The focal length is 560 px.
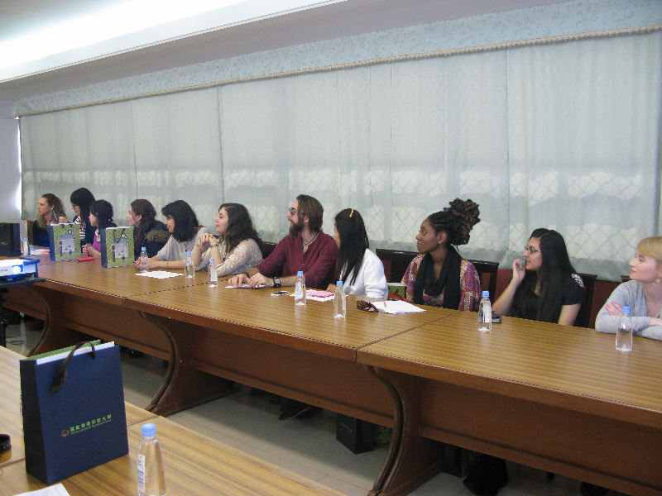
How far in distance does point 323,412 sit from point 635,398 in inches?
77.8

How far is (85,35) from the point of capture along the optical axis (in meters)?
5.32

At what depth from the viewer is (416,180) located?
410 centimetres

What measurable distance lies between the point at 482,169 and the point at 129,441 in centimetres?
300

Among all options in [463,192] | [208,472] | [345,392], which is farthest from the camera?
[463,192]

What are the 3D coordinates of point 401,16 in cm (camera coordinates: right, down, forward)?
(48, -158, 382)

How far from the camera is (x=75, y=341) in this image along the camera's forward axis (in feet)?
14.5

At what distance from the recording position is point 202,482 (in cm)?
125

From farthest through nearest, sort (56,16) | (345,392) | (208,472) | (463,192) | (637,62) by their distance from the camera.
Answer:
(56,16) → (463,192) → (637,62) → (345,392) → (208,472)

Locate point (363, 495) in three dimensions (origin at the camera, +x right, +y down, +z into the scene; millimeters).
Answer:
(138, 1050, 2363)

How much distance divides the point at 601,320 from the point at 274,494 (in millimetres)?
1704

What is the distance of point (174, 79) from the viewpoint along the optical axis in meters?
5.75

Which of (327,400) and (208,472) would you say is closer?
(208,472)

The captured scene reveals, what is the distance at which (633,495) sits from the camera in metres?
1.91

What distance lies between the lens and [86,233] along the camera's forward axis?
230 inches

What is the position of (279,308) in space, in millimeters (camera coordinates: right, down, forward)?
(-264, 311, 2850)

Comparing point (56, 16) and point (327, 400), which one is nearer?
point (327, 400)

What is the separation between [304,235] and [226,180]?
1.97 m

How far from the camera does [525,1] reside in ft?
11.1

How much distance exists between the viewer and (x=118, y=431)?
1.34 meters

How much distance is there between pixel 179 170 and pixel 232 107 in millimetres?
1022

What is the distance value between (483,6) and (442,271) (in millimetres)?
1749

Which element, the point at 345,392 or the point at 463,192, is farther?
the point at 463,192
